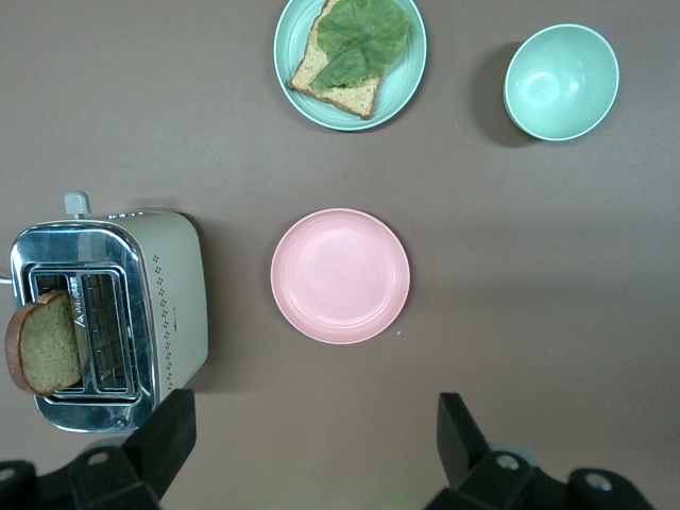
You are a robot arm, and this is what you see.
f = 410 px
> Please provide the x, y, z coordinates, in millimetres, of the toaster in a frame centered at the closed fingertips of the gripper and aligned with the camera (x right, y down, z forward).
(-220, -53, 275)
